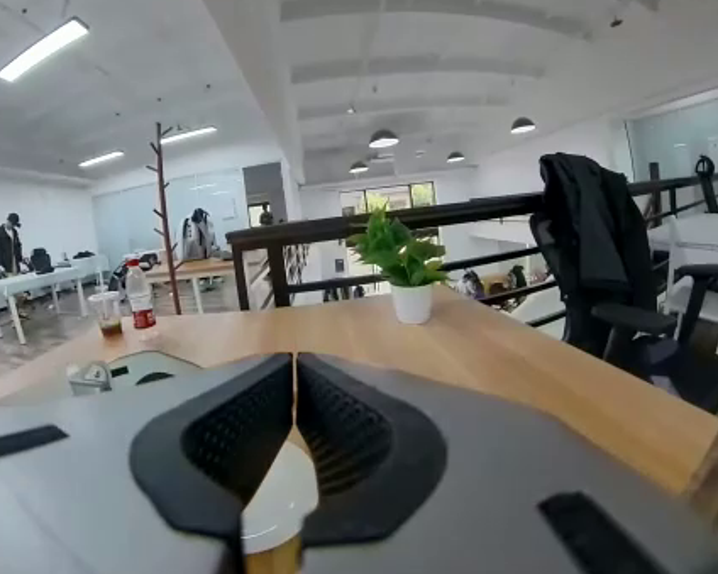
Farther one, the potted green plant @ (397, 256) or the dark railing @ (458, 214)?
the dark railing

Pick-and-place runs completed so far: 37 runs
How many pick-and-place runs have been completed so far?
37 runs

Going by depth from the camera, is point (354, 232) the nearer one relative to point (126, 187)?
yep

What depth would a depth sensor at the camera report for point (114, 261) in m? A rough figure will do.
4.5 m

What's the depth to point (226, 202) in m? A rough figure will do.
4.9 m

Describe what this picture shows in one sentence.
A gripper with black fingers is held over a wooden table with a potted plant, a bottle and a cup, in a bright office with a dark railing and a black chair.

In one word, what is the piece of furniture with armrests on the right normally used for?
Sitting

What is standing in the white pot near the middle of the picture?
A leafy green plant

